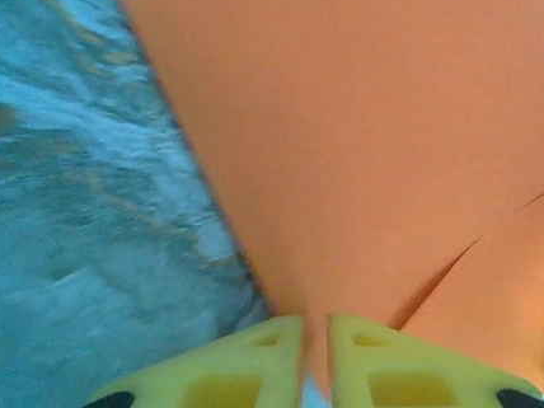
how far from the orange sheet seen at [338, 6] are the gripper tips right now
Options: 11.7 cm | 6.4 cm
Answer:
6.4 cm
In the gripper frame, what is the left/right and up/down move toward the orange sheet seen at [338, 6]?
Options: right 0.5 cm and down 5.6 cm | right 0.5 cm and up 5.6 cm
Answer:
right 0.5 cm and up 5.6 cm
